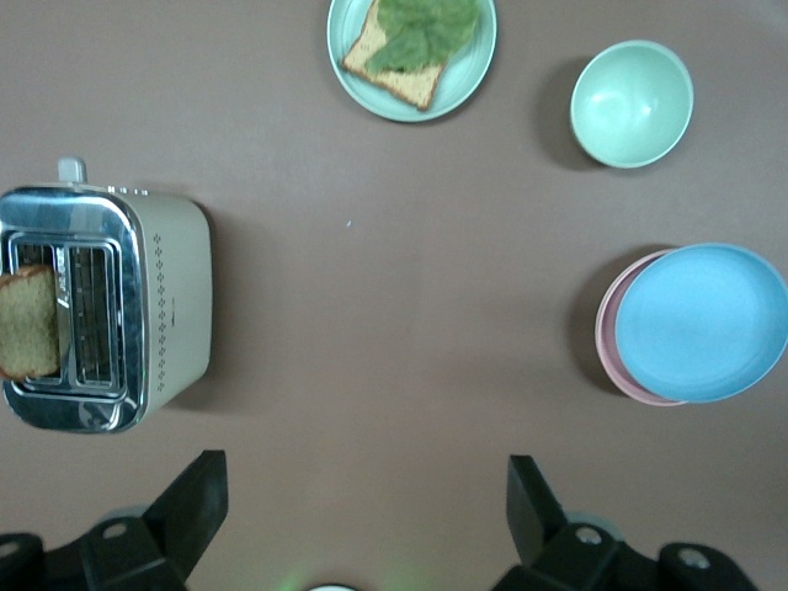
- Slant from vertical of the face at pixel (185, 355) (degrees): 1°
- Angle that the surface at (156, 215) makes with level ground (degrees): 89°
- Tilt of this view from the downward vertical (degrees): 9°
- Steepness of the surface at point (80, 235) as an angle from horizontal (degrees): 4°
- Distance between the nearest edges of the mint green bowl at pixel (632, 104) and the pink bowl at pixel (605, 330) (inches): 4.3 inches
